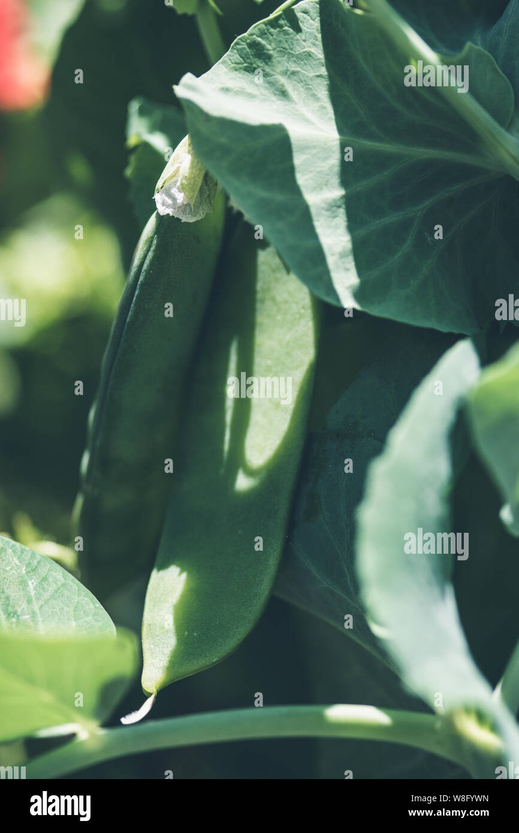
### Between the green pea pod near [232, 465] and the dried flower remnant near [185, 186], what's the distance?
4.5 cm

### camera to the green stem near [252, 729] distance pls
15.5 cm

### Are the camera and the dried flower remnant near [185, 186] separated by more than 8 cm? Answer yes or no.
yes

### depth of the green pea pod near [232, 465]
18.7 cm

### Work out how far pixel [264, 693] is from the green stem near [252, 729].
6.6 cm

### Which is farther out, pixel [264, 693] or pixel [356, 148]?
pixel [264, 693]

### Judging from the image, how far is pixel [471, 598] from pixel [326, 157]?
8.5 cm

